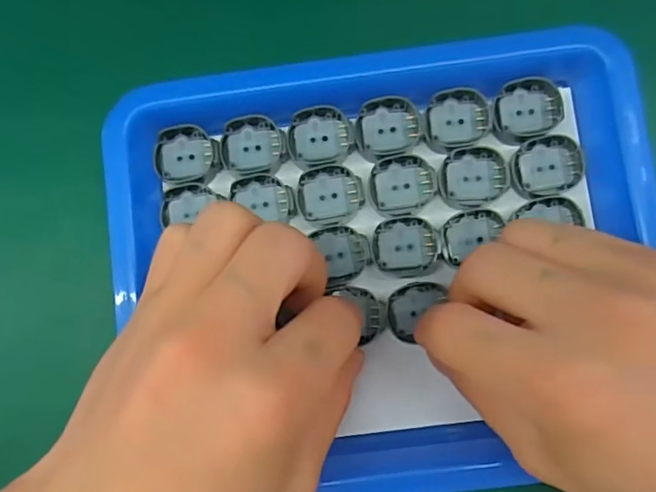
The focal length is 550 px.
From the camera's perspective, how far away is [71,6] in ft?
1.227

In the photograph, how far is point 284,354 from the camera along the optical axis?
0.156 m

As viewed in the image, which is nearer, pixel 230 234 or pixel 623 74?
pixel 230 234

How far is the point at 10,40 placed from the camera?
338mm

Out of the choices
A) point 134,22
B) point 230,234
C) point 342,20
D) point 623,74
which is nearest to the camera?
point 230,234

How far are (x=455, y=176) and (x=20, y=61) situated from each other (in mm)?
286

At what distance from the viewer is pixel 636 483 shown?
14.9 cm

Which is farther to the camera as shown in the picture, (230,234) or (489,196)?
(489,196)

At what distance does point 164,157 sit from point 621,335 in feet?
0.617

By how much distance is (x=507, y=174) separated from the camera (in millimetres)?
233

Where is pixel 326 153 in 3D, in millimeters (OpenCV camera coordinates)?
(0, -40, 237)

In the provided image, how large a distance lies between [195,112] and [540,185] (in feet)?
0.496

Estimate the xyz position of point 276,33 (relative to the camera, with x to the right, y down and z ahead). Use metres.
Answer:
(-0.047, -0.194, 0.499)

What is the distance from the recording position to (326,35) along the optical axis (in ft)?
1.686

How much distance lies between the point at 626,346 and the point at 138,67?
400 millimetres

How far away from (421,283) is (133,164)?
130 mm

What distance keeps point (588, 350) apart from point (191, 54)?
16.20 inches

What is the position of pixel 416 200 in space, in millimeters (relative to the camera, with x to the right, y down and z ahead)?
(38, -19, 234)

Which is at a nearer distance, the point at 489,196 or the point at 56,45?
the point at 489,196

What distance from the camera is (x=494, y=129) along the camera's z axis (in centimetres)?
23.5

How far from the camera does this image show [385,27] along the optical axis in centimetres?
51.6

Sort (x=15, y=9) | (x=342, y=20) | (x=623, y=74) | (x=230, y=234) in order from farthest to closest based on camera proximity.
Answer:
(x=342, y=20) > (x=15, y=9) > (x=623, y=74) > (x=230, y=234)

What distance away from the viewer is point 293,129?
9.37 inches
